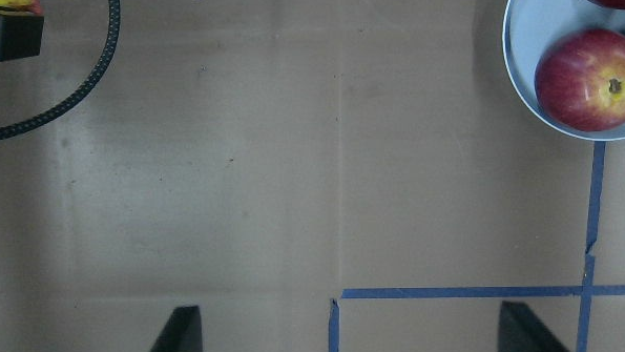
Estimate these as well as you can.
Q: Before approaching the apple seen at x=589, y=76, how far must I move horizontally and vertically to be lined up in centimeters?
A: right 19.0 and up 8.5
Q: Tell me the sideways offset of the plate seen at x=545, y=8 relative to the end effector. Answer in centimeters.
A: right 18.3
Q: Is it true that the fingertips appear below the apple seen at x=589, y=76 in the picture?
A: yes
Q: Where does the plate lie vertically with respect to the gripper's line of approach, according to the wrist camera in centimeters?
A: up 14.2
